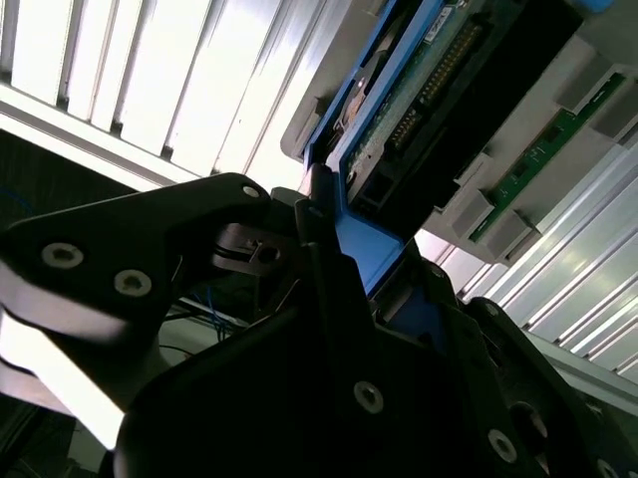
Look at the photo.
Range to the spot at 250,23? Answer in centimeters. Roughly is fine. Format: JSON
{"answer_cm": 25}
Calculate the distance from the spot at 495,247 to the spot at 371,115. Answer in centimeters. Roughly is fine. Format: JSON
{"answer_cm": 20}
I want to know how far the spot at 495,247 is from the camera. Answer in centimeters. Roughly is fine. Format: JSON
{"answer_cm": 31}
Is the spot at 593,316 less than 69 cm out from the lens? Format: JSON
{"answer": true}
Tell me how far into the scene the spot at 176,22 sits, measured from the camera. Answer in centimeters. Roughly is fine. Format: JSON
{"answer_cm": 25}
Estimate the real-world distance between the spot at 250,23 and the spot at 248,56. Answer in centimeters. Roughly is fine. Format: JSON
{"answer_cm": 2}
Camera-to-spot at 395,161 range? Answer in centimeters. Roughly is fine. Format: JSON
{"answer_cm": 12}
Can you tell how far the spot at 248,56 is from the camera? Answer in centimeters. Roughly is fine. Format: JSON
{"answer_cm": 26}
